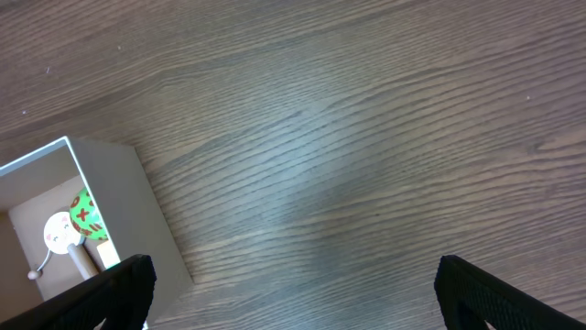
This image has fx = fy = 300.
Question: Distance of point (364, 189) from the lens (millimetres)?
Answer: ~345 mm

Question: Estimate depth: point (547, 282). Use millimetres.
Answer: ~327 mm

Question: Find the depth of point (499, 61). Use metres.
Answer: ~0.340 m

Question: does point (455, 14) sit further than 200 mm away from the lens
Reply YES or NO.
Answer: YES

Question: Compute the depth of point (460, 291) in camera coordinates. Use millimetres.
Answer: ~81 mm

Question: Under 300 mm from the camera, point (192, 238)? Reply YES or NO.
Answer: NO

